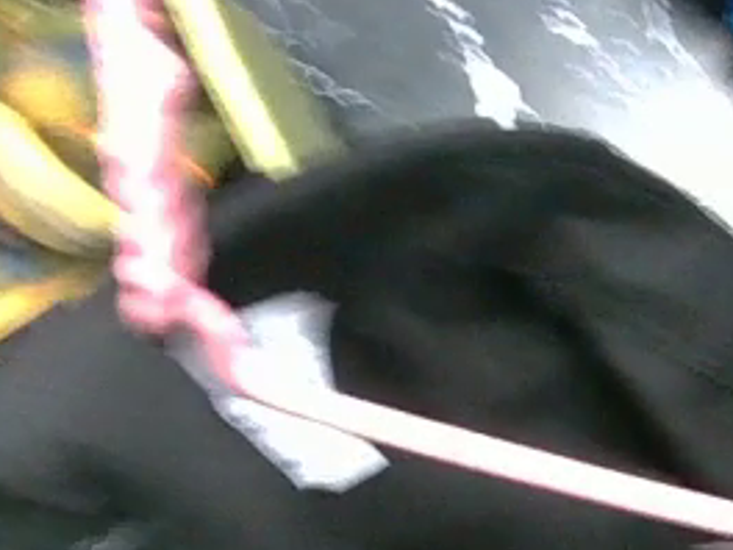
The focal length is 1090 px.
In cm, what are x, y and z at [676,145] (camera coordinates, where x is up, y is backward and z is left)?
(4.9, -41.9, -11.9)

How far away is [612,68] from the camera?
42.7cm

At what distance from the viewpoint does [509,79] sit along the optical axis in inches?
17.21

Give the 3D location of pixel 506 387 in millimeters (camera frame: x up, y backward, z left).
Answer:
(-27, -261, -34)

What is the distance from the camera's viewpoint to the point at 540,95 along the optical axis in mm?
434

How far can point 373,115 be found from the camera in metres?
0.451

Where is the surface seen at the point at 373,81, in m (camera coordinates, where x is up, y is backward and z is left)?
(0.076, -0.451, -0.003)

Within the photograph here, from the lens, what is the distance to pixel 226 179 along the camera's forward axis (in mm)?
376

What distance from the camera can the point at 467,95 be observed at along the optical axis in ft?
1.449

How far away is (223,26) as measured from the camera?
29.7 cm

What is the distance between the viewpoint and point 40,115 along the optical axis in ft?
1.226

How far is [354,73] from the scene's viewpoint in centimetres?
45.4
